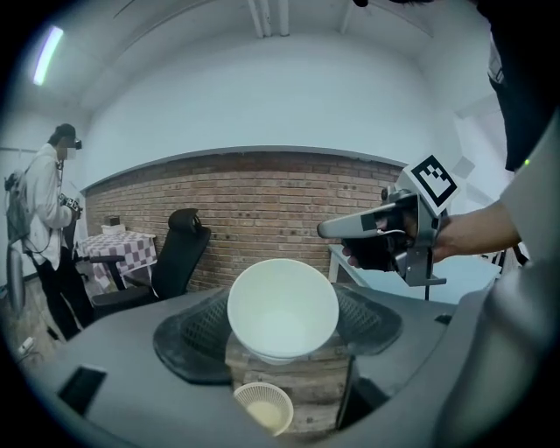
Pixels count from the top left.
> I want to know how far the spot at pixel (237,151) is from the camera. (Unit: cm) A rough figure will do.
85 cm
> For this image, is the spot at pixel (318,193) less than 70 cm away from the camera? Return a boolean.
false
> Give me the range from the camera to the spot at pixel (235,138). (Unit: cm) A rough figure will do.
77 cm
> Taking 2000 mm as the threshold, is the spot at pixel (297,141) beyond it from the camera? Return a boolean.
false
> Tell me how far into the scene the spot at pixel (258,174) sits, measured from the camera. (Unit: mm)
929 mm
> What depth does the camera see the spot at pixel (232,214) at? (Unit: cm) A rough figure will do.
97 cm
